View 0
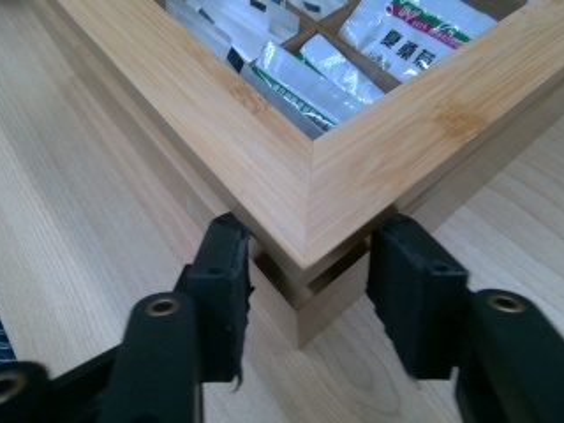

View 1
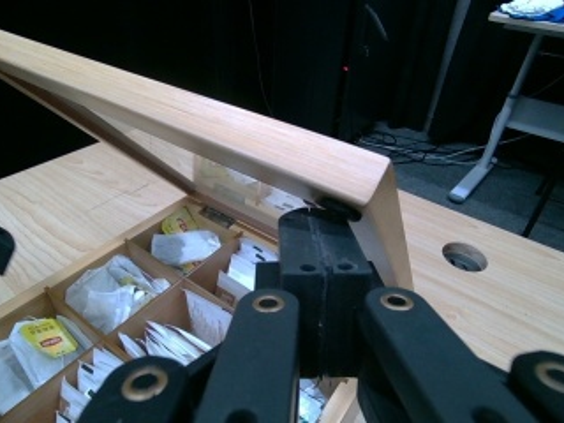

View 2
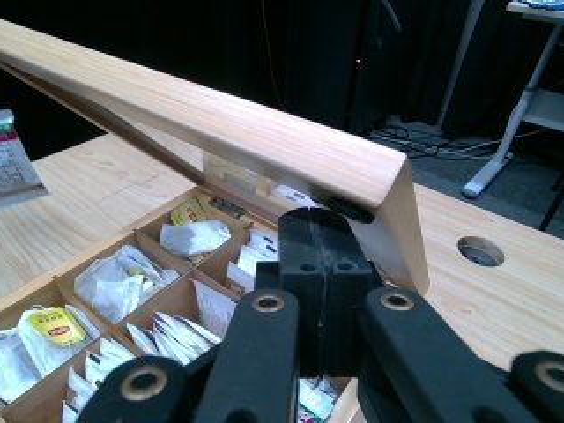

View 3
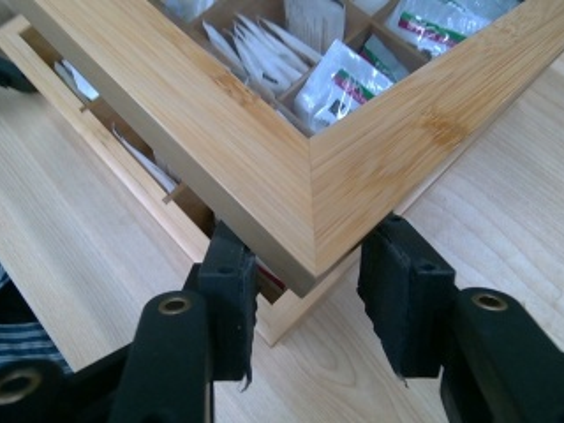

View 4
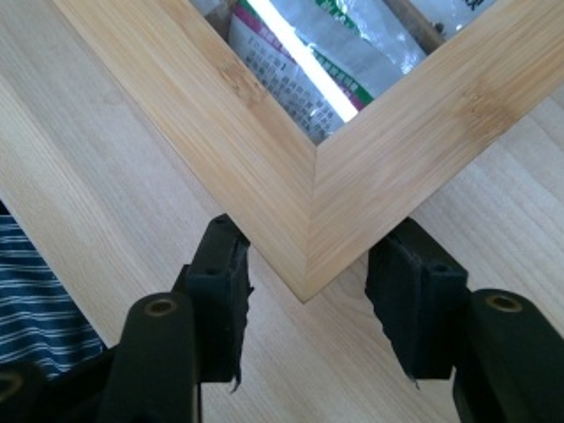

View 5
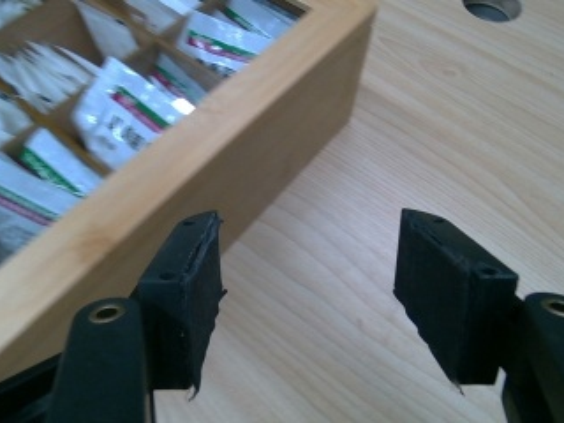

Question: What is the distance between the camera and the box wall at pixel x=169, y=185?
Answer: 14.2 cm.

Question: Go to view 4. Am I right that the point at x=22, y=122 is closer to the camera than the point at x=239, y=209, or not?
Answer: No.

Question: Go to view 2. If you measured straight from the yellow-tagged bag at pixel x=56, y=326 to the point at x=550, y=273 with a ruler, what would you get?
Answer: 46.1 cm.

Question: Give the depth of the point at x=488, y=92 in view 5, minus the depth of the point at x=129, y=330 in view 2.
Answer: 4.0 cm.

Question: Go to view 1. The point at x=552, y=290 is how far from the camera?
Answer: 40.7 cm.

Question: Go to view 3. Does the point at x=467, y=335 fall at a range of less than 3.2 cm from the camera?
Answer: No.

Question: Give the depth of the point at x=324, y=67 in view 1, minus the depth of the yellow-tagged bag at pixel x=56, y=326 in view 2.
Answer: 144.9 cm.

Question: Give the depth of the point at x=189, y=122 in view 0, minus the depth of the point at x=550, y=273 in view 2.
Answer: -31.6 cm.

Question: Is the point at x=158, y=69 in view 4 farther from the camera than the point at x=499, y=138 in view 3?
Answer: No.

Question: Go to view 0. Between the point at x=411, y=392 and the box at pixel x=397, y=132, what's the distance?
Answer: 11.8 cm.

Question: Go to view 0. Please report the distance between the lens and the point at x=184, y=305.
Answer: 6.6 cm.

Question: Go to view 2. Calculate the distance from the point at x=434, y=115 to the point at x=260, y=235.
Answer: 223.9 cm.

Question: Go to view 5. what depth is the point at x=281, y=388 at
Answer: 19.1 cm.

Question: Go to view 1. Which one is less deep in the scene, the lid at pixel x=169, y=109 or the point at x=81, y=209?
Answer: The lid at pixel x=169, y=109.

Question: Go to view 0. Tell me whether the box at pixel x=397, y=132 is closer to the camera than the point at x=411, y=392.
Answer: Yes.

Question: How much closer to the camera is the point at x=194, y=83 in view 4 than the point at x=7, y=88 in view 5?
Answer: 9.4 cm.

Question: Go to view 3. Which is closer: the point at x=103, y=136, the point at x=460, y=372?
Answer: The point at x=460, y=372.

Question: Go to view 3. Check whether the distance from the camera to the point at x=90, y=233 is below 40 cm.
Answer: Yes.

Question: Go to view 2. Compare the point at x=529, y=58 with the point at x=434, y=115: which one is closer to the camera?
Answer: The point at x=529, y=58.

